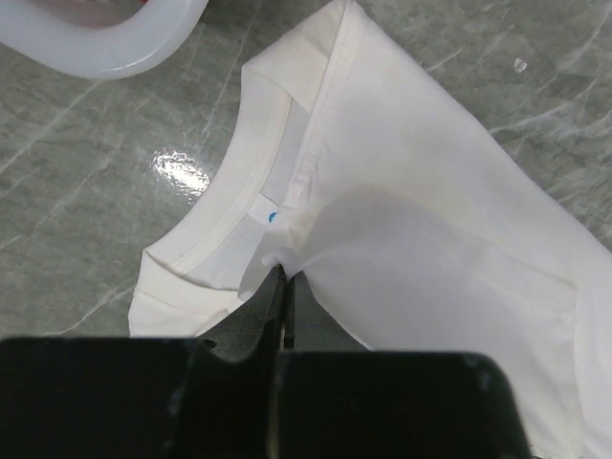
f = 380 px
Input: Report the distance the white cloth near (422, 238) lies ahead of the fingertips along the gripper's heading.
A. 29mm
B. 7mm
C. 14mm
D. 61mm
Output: D
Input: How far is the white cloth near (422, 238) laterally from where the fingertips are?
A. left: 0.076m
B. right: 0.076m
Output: B
